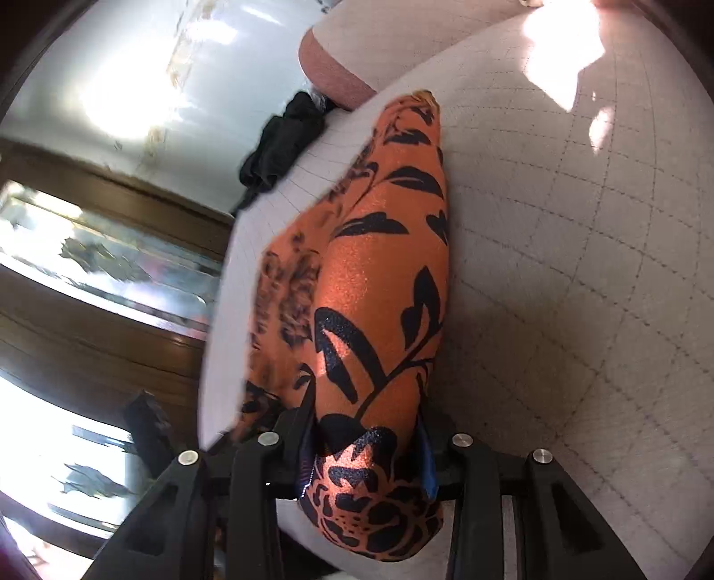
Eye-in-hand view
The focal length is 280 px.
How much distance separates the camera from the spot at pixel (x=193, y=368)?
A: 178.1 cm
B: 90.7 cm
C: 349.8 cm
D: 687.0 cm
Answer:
B
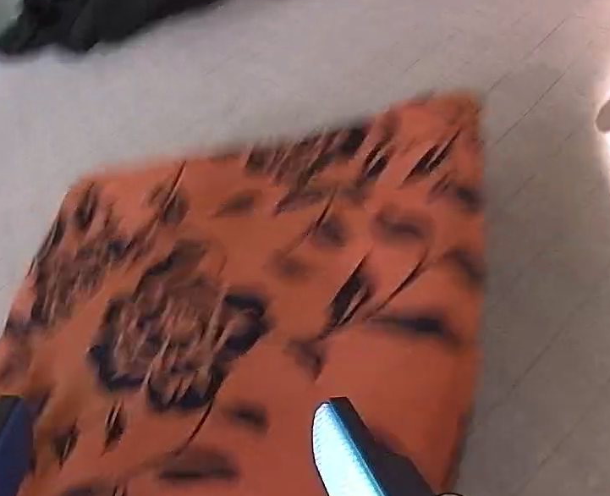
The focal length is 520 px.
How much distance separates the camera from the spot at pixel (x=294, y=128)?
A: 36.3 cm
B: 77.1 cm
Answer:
A
